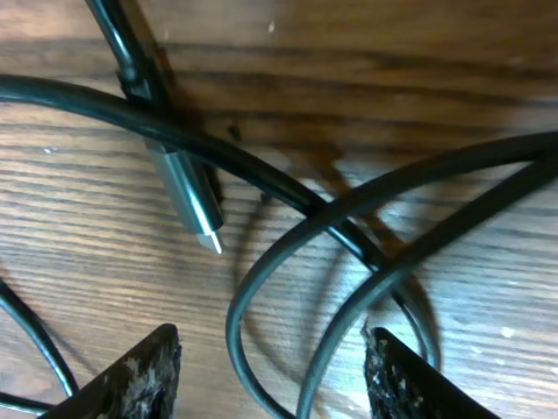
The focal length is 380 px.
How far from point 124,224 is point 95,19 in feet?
0.17

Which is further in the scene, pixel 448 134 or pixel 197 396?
pixel 197 396

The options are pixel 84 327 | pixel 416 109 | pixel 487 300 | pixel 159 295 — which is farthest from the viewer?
pixel 84 327

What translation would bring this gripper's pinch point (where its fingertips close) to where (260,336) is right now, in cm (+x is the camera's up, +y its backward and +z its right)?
(-0.4, -1.9, -0.4)

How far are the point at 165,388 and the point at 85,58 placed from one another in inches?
2.81

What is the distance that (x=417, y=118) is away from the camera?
64mm

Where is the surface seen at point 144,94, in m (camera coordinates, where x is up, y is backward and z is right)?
(0.020, -0.067, -0.024)

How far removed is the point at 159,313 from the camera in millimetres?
119

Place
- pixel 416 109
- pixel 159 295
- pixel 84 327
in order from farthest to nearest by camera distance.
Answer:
pixel 84 327 → pixel 159 295 → pixel 416 109

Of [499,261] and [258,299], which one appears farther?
[258,299]

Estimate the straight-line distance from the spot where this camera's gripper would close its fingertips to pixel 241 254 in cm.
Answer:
2.4

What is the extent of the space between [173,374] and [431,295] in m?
0.07

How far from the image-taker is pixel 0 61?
76 mm

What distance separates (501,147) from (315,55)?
0.03 meters

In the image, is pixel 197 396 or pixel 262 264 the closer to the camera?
pixel 262 264

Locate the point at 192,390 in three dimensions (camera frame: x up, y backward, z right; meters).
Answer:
(-0.071, -0.147, -0.034)

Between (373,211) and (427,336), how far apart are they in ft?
0.13

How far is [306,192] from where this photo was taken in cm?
7.4

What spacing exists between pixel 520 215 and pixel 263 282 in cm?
5.5

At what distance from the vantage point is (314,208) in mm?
75

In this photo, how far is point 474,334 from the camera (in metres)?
0.09

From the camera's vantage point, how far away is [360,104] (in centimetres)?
6.5

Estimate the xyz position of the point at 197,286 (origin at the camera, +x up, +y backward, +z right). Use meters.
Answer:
(-0.022, -0.106, -0.023)

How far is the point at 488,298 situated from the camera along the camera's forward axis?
8.5 cm

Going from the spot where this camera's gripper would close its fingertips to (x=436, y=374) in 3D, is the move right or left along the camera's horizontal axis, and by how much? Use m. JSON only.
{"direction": "right", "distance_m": 0.030}

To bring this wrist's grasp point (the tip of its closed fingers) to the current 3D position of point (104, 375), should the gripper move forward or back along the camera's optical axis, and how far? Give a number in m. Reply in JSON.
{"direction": "back", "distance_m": 0.028}

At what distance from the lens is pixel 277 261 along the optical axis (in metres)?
0.08
